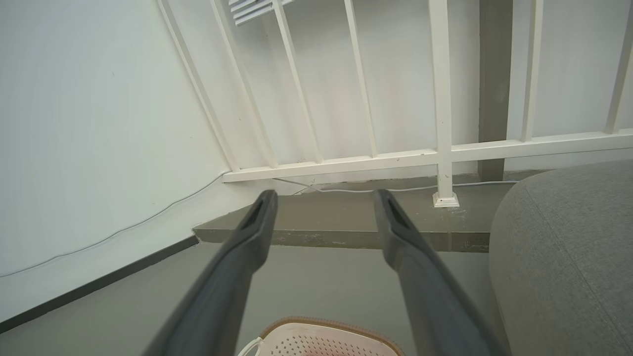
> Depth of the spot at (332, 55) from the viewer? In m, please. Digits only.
0.882
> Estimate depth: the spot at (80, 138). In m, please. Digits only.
0.776
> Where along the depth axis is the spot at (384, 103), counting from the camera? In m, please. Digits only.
0.905
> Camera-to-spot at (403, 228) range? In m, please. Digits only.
0.084
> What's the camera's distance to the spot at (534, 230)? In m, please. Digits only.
0.317
